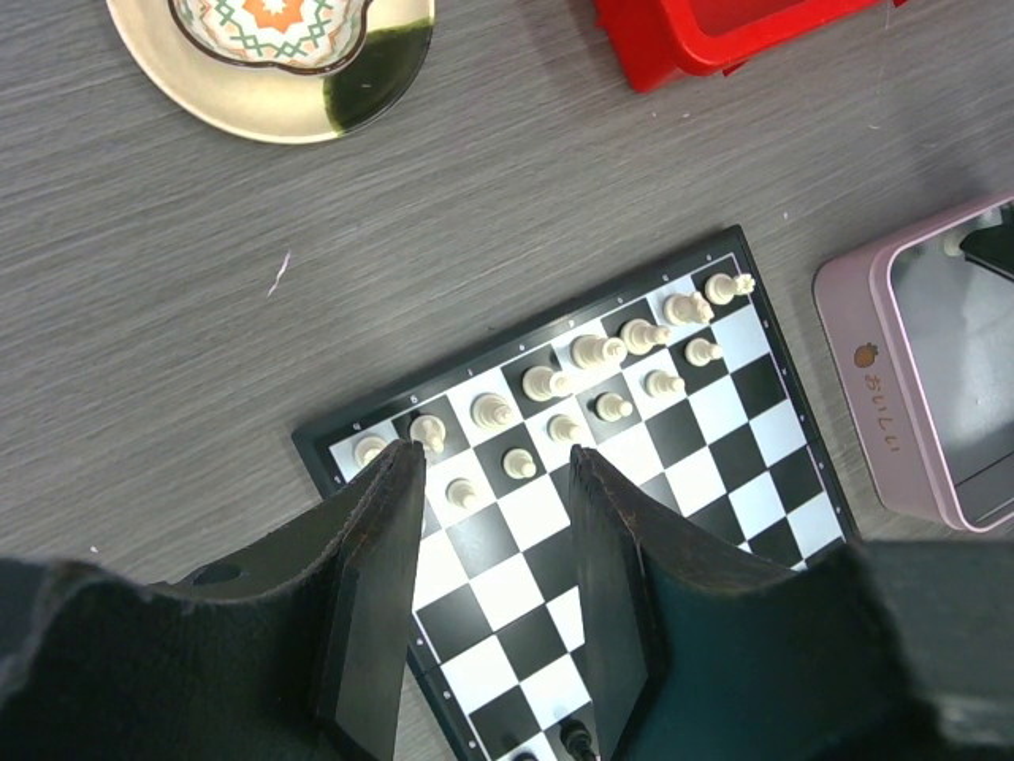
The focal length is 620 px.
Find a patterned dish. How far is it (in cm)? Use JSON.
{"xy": [311, 38], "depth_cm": 30.5}
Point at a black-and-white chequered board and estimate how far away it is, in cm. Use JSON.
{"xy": [731, 452], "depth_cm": 36.8}
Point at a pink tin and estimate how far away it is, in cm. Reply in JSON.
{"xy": [916, 317], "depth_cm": 42.3}
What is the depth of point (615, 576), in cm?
8.9
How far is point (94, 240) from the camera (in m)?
0.291
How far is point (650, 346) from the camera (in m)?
0.344
